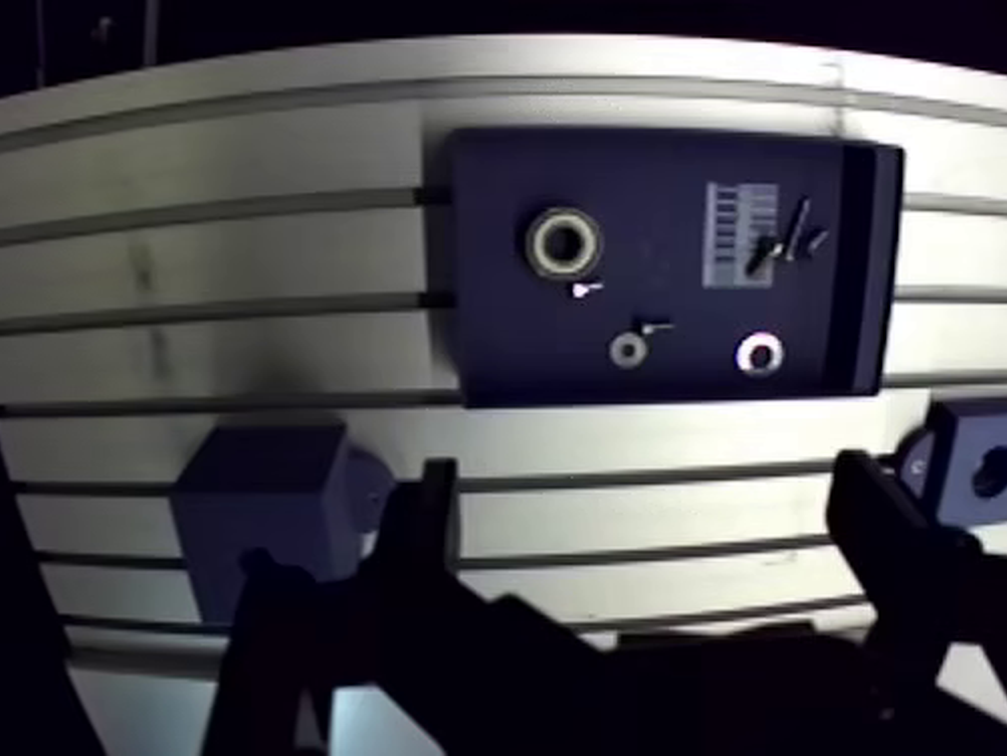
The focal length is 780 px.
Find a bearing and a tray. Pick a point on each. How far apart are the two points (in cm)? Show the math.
Bearing: pixel (561, 244), depth ≈ 34.8 cm
Tray: pixel (670, 167), depth ≈ 33.9 cm
Difference across the image ≈ 6.1 cm
Depth difference = 34.8 - 33.9 = 0.9 cm
Total distance = √(difference across the image² + depth difference²) = √(6.1² + 0.9²) = 6.2 cm
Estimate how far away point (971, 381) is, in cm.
39.6
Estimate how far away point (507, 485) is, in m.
0.408
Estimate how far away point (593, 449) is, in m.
0.396
